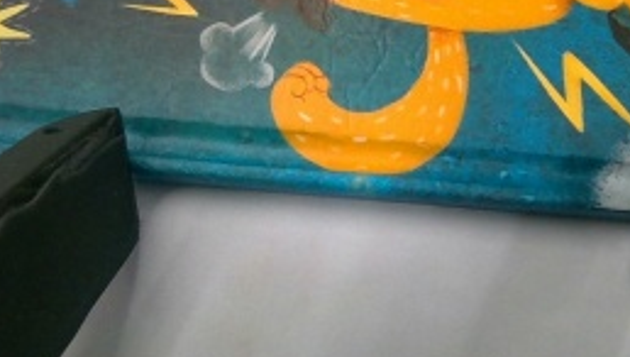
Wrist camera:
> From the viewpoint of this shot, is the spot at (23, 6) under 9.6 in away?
yes
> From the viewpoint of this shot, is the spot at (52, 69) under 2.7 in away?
no
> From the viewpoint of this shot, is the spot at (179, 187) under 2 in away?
no
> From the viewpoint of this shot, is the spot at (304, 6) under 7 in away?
yes
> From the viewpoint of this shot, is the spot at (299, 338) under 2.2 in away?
no
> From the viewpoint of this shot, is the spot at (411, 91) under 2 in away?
no
